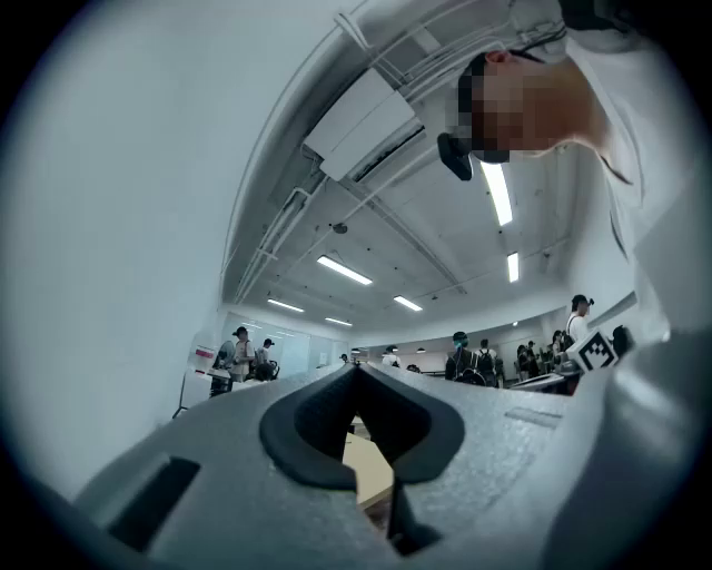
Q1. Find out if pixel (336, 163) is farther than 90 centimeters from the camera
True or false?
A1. true

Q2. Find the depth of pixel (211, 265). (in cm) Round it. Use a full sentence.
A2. The distance between the lens and pixel (211, 265) is 128 centimeters.

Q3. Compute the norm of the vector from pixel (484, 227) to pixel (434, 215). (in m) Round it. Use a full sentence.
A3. The distance separating pixel (484, 227) and pixel (434, 215) is roughly 1.11 meters.

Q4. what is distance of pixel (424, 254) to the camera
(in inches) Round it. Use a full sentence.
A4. The distance from the camera to pixel (424, 254) is 137 inches.

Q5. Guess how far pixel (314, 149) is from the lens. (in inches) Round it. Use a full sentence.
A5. Looking through the camera, pixel (314, 149) is about 51 inches away.

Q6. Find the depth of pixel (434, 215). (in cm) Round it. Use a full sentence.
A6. The distance between the lens and pixel (434, 215) is 265 centimeters.

